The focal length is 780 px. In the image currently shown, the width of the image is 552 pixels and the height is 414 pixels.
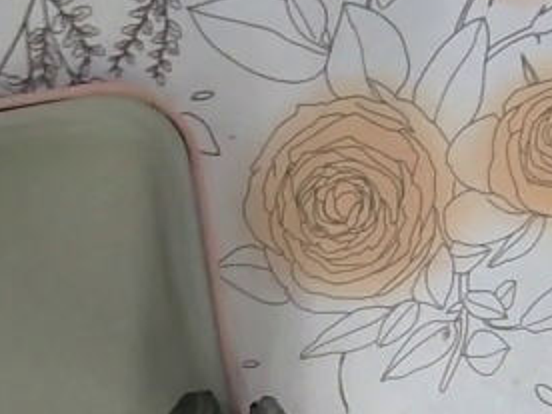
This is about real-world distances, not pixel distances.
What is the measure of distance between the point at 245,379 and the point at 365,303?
1.10 inches

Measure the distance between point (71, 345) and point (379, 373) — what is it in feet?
0.199

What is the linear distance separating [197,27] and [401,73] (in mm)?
38

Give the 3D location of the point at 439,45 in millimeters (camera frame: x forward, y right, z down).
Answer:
(147, 29, -29)

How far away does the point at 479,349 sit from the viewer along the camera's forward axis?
6.15 inches

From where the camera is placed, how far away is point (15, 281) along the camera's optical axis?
0.142m

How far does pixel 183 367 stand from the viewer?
0.148 meters

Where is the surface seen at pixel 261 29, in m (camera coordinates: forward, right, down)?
(0.143, -0.003, -0.031)

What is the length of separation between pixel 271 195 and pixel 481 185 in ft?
0.131

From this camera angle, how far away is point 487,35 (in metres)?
0.148

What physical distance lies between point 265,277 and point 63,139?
45 millimetres

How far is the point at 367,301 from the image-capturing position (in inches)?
5.99

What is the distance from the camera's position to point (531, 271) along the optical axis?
155mm

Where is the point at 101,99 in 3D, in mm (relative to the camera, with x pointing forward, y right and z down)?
(141, -31, -19)

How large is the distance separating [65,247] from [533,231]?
0.089 m

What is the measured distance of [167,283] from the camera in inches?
5.71

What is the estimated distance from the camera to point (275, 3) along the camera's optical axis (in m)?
0.142

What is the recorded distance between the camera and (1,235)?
14.1cm
